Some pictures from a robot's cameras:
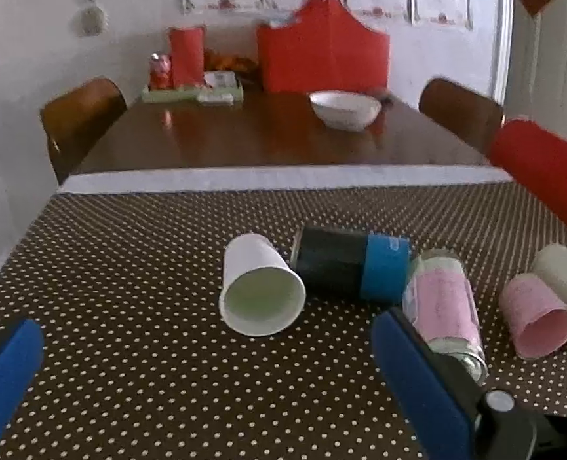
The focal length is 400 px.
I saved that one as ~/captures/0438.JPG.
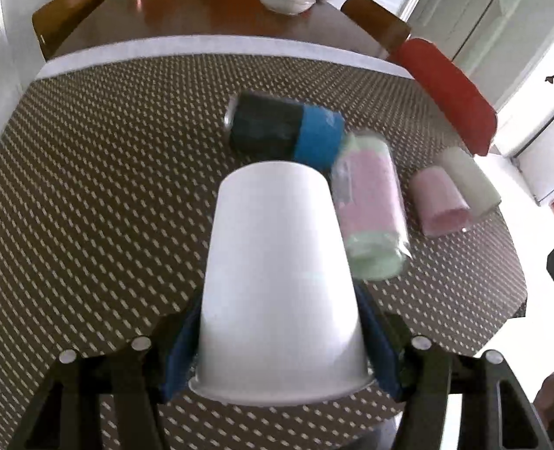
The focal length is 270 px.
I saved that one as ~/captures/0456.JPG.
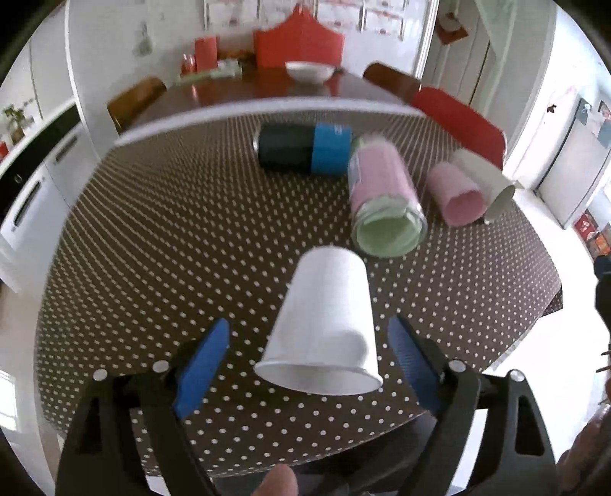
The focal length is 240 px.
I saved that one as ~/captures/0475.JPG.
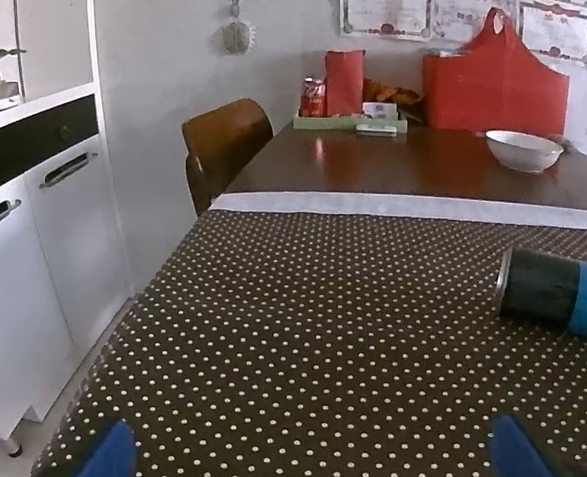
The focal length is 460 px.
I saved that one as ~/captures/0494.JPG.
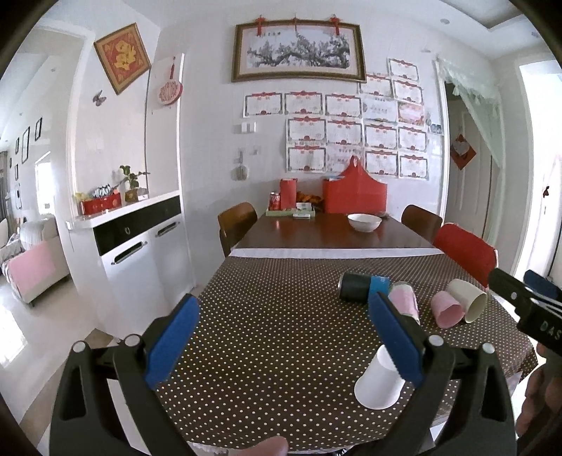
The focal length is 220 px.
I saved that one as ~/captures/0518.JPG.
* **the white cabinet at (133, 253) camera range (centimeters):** 103.7
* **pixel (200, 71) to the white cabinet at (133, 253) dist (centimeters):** 143.2
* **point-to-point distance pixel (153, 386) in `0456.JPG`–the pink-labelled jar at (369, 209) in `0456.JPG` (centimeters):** 19.6
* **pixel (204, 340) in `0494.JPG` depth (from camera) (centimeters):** 36.6
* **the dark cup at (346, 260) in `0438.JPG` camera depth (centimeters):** 37.9
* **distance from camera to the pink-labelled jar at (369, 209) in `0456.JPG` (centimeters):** 21.0
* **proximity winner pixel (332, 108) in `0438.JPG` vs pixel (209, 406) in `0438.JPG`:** pixel (209, 406) in `0438.JPG`
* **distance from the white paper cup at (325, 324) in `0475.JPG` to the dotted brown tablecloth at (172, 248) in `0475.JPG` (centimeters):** 18.3
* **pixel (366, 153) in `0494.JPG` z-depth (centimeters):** 91.9
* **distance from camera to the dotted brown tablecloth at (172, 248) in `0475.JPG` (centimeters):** 21.3
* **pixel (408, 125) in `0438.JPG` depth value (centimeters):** 97.4
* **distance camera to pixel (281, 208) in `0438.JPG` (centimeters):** 56.5
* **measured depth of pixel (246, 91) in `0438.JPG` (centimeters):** 120.3
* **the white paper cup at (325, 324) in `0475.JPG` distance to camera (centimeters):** 11.3
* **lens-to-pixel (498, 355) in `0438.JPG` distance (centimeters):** 34.4
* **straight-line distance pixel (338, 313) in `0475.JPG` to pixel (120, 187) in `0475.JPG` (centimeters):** 36.3
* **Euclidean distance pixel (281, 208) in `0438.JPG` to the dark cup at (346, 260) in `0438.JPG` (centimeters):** 20.6
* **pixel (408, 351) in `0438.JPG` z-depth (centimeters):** 10.0
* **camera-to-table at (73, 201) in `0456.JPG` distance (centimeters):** 20.9
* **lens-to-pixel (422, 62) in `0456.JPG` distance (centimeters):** 62.5
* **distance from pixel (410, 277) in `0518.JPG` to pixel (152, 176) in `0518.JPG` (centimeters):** 186.1
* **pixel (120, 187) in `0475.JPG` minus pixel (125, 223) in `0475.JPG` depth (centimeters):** 4.1
